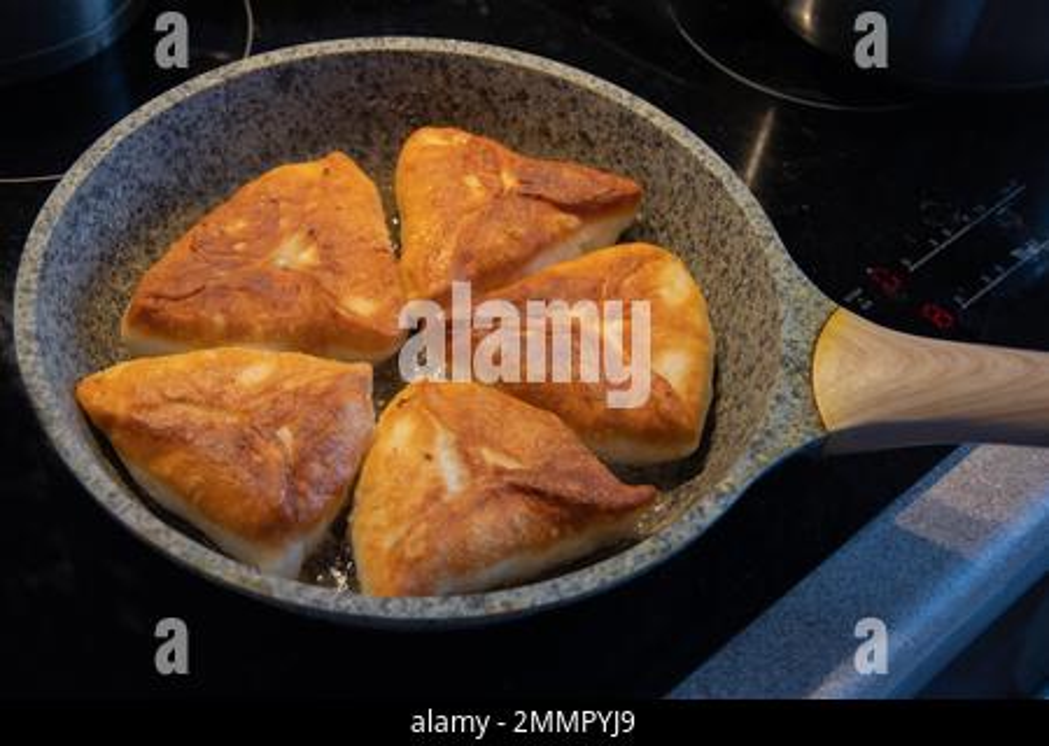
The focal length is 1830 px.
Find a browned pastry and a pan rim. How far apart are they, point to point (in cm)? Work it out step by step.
Browned pastry: pixel (479, 495), depth ≈ 62.2 cm
Pan rim: pixel (483, 604), depth ≈ 57.7 cm
Offset across the image ≈ 3.2 cm
Depth offset = 62.2 − 57.7 = 4.5 cm
Distance = √(offset across the image² + depth offset²) = √(3.2² + 4.5²) = 5.5 cm
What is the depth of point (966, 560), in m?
0.655
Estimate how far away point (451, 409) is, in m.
0.653
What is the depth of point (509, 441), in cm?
64.4
